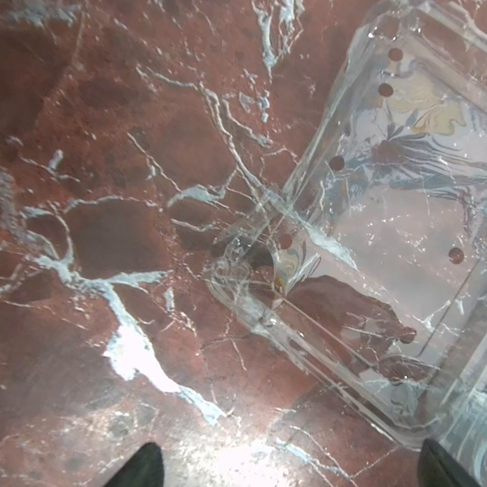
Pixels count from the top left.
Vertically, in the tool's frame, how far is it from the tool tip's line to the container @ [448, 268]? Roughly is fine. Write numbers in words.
up: one millimetre

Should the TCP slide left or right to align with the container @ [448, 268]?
right

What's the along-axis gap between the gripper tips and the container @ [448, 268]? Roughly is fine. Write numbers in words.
one hundred nine millimetres

